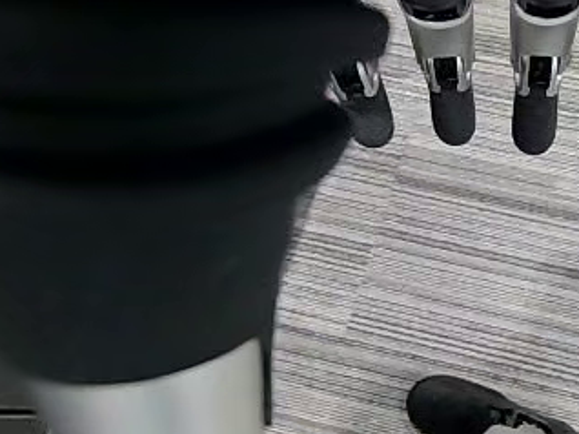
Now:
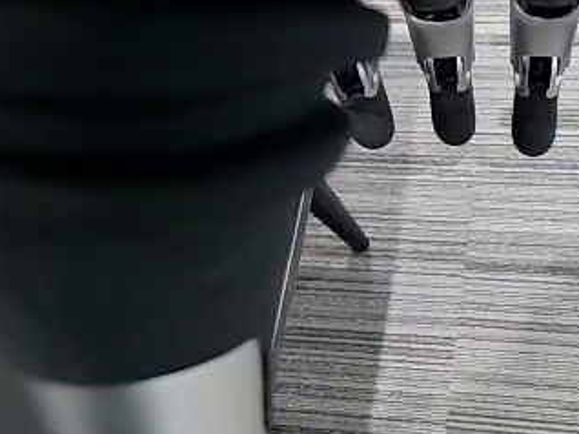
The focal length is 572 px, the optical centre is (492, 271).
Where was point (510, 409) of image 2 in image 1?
[414, 319]
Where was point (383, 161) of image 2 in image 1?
hidden
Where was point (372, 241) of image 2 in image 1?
hidden
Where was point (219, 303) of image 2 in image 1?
on the gripper
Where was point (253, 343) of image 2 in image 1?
on the gripper
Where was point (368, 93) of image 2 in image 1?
on the gripper
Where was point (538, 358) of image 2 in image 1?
[449, 275]
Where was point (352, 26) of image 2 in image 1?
on the gripper
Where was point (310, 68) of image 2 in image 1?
on the gripper
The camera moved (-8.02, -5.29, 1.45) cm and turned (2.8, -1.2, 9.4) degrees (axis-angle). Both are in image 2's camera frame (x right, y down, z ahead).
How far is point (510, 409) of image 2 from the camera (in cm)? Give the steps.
Match in image 1: (414, 319)
Lens distortion: small
With the camera's turn undone = (414, 319) rotated by (-2.8, 1.2, -9.4) degrees = (437, 358)
Parallax in x = 437 − 510 = -73 px
Pixels from centre = 437 − 492 = -55 px
Depth = (focal length × move right − pixels from centre × move ahead) / parallax = (572 × (-8.02) − (-55) × 1.45) / (-73) = (-4587.44 − (-79.75)) / (-73) = -4507.69 / (-73) = 61.7 cm
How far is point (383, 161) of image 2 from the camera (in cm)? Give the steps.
Match in image 1: hidden, so can't triangulate
Depth by eye ≈ 73.1 cm
